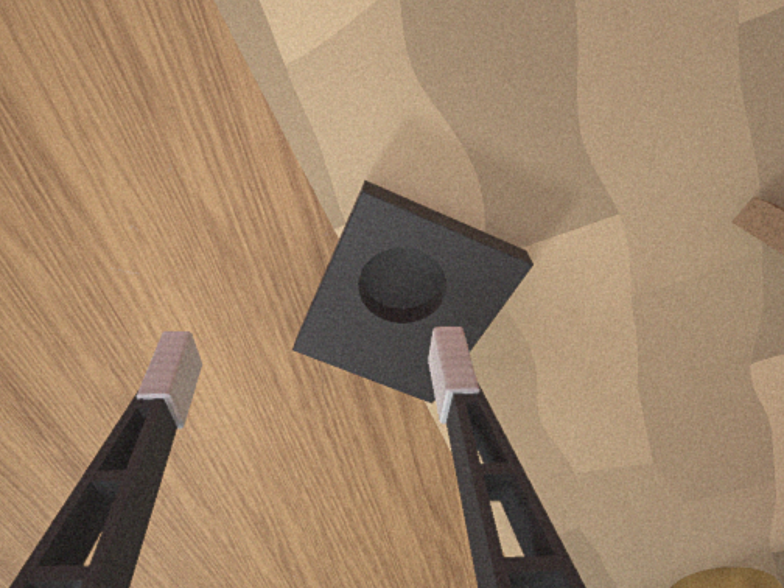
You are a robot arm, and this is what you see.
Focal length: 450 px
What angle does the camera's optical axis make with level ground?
roughly 59 deg

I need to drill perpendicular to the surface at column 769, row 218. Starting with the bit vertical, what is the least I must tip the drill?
roughly 90 deg

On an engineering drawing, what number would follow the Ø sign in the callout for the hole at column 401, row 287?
roughly 3.4cm

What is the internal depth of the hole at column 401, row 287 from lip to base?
roughly 1.1cm

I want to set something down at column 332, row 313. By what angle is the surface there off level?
roughly 0 deg

